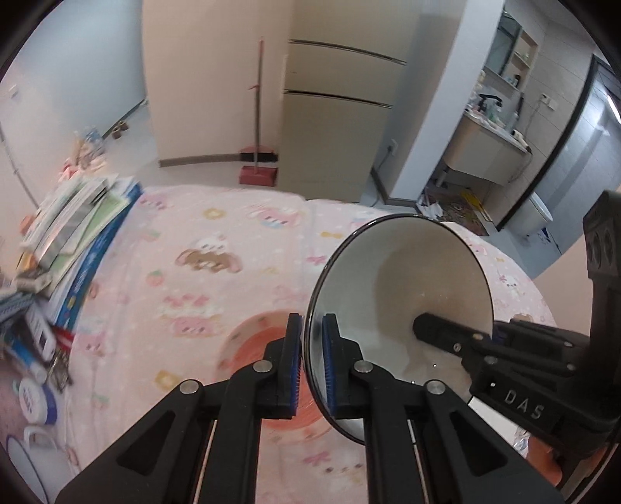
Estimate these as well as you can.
[request] Which has more distance from the camera: the spot at x=295, y=150 or the spot at x=207, y=269? Tell me briefly.
[reply] The spot at x=295, y=150 is farther.
[request] Point to an orange-centred plate, then give the depth in centimeters.
[reply] x=252, y=341, 22 centimeters
[request] Find the distance between the spot at x=498, y=164 and the camera. Tell me briefly.
[reply] Close to 125 centimeters.
[request] Where in the image can you see the white bowl?
[reply] x=392, y=279
